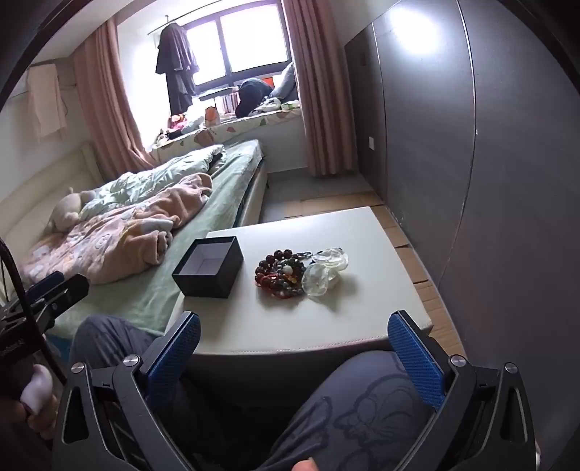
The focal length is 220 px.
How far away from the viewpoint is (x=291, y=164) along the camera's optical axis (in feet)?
6.280

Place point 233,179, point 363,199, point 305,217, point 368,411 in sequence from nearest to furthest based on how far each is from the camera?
point 368,411
point 305,217
point 233,179
point 363,199

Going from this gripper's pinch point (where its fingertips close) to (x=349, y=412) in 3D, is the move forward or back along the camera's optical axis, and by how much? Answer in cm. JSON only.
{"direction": "forward", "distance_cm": 4.8}

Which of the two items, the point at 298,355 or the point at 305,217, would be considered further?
the point at 305,217

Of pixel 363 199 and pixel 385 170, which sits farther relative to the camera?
pixel 363 199

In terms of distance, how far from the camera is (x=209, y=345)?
0.307 meters

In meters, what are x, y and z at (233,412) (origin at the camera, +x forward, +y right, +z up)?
(0.324, -0.109, -0.302)

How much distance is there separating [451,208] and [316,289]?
622mm

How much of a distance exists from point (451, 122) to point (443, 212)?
33.7 cm

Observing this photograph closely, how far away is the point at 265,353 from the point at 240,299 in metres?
0.123

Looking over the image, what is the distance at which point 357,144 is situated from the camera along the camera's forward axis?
170.4cm

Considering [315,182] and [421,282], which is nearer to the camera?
[421,282]

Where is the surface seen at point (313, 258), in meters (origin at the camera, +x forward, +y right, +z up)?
(0.398, 0.036, -0.016)

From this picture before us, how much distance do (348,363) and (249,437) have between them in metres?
0.236

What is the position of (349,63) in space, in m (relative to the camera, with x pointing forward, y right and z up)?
(1.240, 0.439, 1.441)

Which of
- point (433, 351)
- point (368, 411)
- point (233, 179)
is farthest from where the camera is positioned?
point (233, 179)

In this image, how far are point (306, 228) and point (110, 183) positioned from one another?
1.755 metres

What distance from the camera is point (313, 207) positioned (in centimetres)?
150.4

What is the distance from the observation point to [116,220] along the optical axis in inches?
24.91

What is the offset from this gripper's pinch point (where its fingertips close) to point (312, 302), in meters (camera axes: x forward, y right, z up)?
(0.220, 0.030, -0.048)

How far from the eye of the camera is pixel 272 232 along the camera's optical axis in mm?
530

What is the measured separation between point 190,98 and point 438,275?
8.821 ft

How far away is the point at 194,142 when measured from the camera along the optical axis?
5.624ft

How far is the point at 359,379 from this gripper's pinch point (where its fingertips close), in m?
0.152

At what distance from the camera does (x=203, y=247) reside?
1.524 ft

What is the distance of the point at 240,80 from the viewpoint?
2.090m

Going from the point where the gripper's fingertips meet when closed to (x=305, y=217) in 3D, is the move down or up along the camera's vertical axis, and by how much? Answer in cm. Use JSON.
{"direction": "up", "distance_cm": 11.6}
